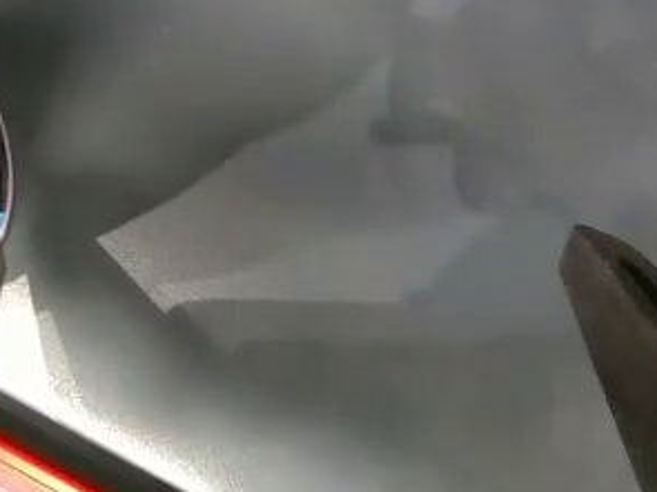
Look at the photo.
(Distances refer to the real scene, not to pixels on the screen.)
Based on this photo, what's the distance between point (459,3) and point (602,74)? Round it.
=> 3 cm.
how far point (379,417) from point (243,339)
Round it.
=> 3 cm.
please estimate depth for point (243,339)
Round it.
=> 13 cm.
Please report the distance between the lens and point (459,3). Round it.
=> 14 cm.
Q: distance between point (459,263) and point (330,326)? Round it.
=> 3 cm.
